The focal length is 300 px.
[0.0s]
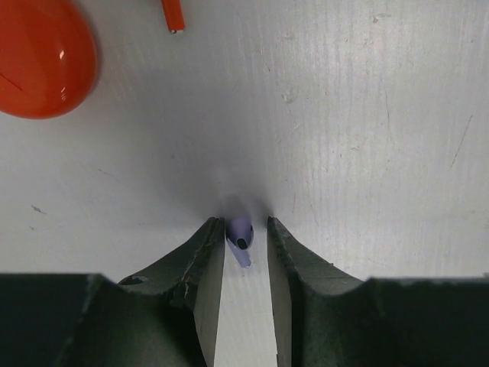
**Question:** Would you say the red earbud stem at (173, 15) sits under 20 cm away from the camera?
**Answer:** yes

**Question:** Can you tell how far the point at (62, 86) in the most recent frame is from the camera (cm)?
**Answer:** Looks like 10.4 cm.

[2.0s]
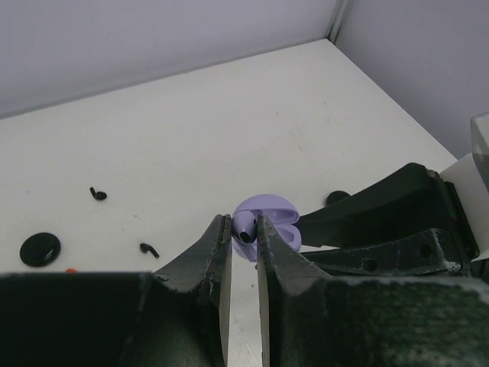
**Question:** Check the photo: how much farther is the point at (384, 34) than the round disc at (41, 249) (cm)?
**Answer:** 29.1 cm farther.

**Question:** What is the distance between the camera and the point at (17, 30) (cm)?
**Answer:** The point at (17, 30) sits about 46.5 cm away.

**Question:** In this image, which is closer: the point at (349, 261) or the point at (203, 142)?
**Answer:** The point at (349, 261) is nearer the lens.

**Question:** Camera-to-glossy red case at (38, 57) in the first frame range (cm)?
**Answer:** That's 9.8 cm.

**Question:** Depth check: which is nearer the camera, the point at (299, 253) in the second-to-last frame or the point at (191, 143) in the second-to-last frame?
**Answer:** The point at (299, 253) in the second-to-last frame is closer to the camera.

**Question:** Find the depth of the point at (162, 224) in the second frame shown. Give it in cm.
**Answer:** Close to 46.2 cm.

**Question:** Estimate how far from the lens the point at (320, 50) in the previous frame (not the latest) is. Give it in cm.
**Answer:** 11.2 cm or so.

